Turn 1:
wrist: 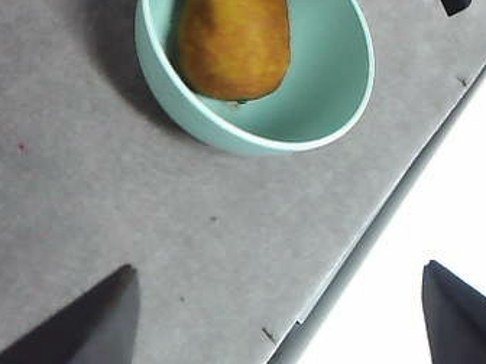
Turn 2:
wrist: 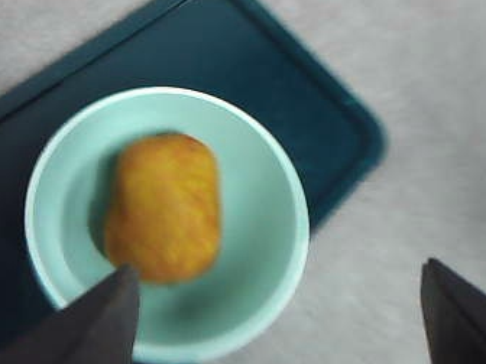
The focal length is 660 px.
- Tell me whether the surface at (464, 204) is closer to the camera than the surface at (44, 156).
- Nope.
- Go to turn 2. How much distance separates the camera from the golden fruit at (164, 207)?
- Roughly 0.305 m.
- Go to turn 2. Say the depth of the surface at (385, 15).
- Its depth is about 0.445 m.
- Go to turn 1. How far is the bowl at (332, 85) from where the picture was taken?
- Looks like 0.321 m.
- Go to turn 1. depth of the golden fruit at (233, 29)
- Somewhere near 0.293 m.
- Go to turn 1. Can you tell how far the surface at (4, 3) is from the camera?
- The surface at (4, 3) sits about 0.305 m away.
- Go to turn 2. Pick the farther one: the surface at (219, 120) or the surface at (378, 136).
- It would be the surface at (378, 136).
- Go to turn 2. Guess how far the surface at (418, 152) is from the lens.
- 0.411 m, roughly.
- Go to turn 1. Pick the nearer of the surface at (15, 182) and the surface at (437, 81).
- The closer one is the surface at (15, 182).
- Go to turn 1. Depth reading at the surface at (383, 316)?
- The surface at (383, 316) sits about 0.348 m away.
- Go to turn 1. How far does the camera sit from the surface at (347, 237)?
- Around 0.352 m.
